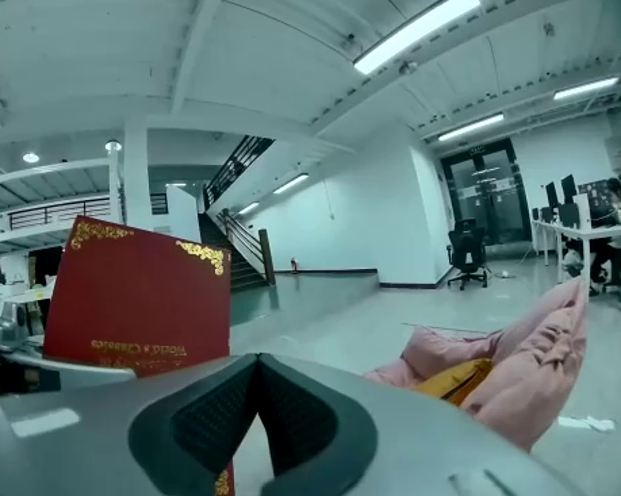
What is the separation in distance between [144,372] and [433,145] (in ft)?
19.434

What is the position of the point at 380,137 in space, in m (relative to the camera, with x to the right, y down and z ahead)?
(1.377, -2.056, 3.614)

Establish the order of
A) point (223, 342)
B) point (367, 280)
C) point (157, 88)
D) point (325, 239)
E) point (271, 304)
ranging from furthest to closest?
point (325, 239) > point (367, 280) > point (271, 304) > point (157, 88) > point (223, 342)

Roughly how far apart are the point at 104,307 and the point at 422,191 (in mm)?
4021

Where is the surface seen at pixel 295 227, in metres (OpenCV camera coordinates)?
(-0.390, -0.547, 5.460)

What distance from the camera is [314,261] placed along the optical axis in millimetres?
5121

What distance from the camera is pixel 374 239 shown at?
398.0cm

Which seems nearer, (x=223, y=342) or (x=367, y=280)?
(x=223, y=342)

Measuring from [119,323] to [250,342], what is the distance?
2275mm

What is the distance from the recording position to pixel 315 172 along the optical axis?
188.42 inches

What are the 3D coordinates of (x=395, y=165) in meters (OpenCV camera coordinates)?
(1.555, -1.456, 3.526)

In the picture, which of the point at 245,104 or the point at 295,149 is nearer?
the point at 245,104

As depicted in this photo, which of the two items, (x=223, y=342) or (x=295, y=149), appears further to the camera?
(x=295, y=149)

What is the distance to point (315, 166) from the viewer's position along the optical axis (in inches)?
187.77

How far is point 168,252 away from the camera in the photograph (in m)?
0.171

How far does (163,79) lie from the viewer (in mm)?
1344

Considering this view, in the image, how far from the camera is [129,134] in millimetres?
1336

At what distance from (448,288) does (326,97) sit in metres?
3.333

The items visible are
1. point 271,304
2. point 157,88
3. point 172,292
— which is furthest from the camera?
point 271,304

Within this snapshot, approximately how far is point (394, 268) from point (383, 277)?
0.955 feet

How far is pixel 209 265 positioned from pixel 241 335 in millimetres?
2170

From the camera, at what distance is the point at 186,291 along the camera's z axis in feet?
0.579

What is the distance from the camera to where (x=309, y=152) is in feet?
13.204
